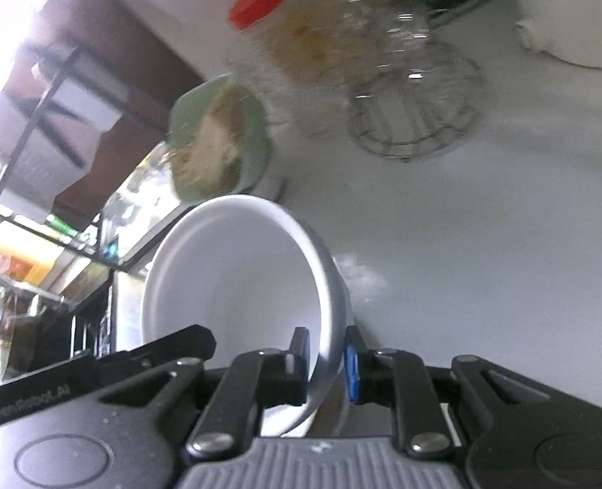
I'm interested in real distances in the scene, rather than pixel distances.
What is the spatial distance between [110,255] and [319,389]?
62.2 cm

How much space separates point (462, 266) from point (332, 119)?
25.2 cm

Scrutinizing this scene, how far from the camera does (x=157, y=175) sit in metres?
0.56

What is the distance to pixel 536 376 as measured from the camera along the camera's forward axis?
21.7cm

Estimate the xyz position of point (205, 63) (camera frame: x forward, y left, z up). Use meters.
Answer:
(0.492, 0.146, 0.272)

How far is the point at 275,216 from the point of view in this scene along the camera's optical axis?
141 millimetres

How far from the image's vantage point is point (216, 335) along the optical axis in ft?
0.61

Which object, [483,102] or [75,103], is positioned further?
[75,103]

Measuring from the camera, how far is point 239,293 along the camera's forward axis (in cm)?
18.6

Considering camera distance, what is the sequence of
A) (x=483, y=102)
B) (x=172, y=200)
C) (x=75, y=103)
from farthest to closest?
(x=172, y=200) > (x=75, y=103) > (x=483, y=102)

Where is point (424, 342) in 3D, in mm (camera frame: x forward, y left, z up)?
(282, -101, -81)

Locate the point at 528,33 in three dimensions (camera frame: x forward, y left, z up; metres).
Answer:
(0.274, -0.228, 0.216)

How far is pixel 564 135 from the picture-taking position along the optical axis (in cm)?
26.4

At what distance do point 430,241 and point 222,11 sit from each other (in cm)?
42.0

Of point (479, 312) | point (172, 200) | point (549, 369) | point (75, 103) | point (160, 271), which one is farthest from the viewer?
point (172, 200)

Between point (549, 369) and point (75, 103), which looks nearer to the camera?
point (549, 369)

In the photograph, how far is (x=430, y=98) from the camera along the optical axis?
0.29m

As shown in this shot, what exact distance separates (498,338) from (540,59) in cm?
30.3

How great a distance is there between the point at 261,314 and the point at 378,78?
0.36 meters

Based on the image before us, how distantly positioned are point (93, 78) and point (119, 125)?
98 millimetres

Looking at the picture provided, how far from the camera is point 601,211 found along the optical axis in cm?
22.5

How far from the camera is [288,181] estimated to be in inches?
17.85
